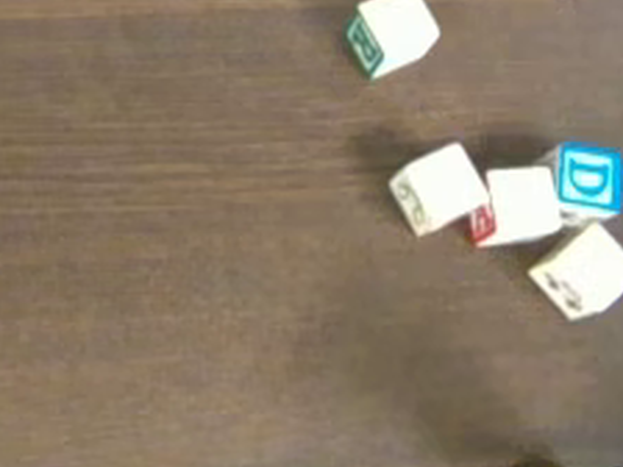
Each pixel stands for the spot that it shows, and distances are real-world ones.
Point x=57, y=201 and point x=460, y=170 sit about 0.191 meters from each other.
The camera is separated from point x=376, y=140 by 0.465 meters.
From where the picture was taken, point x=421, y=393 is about 0.438 meters away.
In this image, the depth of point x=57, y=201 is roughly 0.423 meters.
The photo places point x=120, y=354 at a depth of 0.412 meters.
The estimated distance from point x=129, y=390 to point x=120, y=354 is 0.017 meters.
